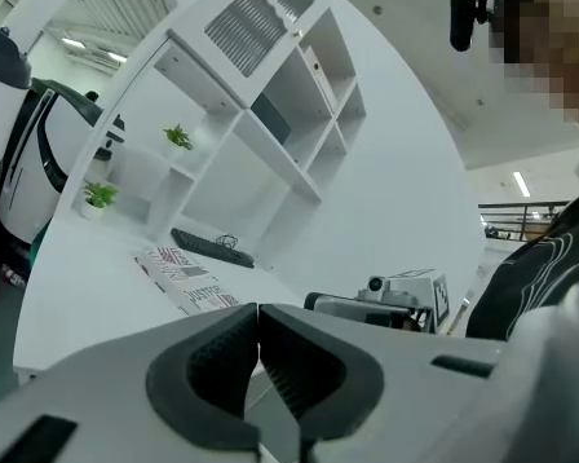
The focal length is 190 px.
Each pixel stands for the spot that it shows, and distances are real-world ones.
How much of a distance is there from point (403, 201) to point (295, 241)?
26.28 inches

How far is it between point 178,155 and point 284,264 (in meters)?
0.801

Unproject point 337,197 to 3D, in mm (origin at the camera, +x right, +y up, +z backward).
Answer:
(271, 186, -1072)

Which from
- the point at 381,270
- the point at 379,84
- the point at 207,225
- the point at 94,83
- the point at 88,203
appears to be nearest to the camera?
the point at 88,203

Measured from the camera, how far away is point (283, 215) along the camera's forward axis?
1.161 meters

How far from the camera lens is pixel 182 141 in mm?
437

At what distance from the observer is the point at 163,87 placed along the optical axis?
1.055 m

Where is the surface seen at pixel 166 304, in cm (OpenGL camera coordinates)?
(-24.3, -15.6, -33.6)

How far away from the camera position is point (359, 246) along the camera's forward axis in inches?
40.17

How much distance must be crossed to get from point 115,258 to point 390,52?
2.520m

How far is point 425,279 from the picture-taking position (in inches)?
7.87

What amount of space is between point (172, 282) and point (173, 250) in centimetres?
16.9

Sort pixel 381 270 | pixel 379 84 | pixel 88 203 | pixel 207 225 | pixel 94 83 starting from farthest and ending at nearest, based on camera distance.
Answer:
1. pixel 94 83
2. pixel 379 84
3. pixel 381 270
4. pixel 207 225
5. pixel 88 203

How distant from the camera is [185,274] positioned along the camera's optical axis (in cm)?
42.5

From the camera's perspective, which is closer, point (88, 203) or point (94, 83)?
point (88, 203)

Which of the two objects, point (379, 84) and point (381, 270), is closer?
point (381, 270)

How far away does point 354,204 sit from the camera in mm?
1053

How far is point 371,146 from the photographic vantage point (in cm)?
111.9

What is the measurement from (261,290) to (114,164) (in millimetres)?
1211

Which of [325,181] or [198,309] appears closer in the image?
[198,309]

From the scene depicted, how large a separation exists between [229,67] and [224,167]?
2.766 ft

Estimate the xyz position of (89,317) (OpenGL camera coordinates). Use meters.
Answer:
(-0.274, -0.135, -0.180)

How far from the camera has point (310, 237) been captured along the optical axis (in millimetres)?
1069
